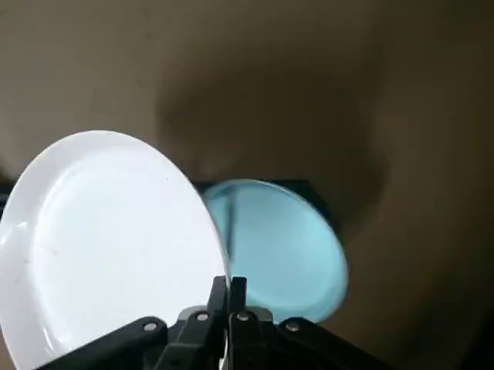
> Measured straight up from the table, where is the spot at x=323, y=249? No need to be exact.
4 in
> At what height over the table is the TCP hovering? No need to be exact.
8 in
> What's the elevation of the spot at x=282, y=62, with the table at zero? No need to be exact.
0 in
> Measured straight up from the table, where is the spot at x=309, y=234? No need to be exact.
3 in
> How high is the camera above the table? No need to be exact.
13 in
